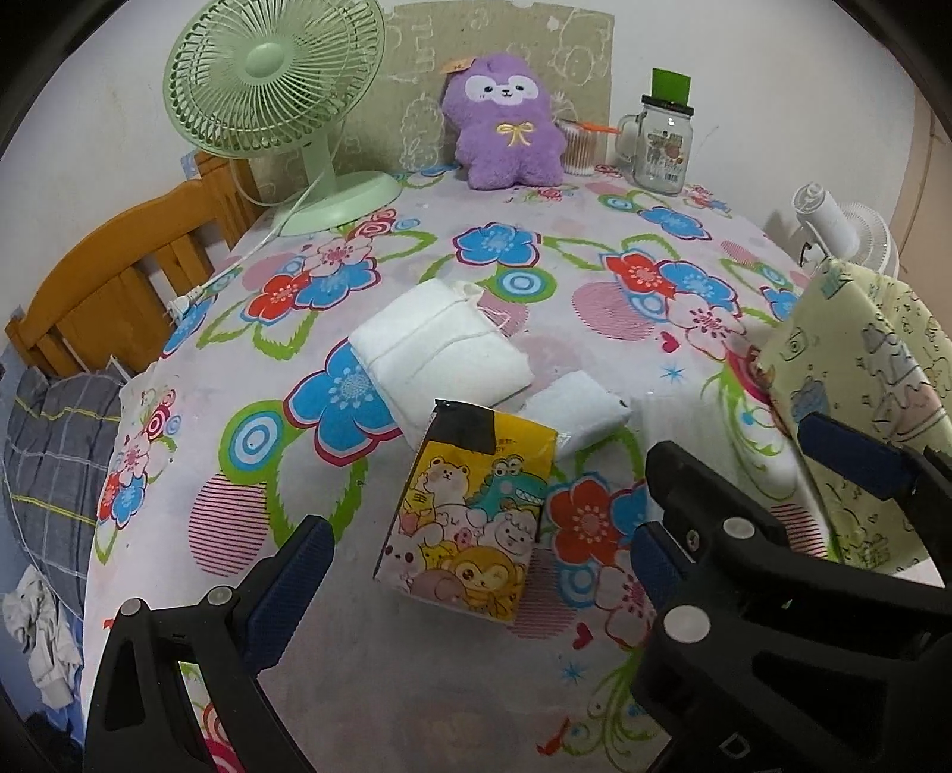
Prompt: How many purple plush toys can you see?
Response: Just one

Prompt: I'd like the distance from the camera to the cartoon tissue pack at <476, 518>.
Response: 4.7 in

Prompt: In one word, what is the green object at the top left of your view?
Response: Fan

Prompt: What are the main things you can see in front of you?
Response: Fan, plush toy, glass jar, cartoon pack, white cloth items, floral tablecloth

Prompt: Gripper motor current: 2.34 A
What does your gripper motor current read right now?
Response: 2.34 A

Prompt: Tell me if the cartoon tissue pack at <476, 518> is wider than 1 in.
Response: yes

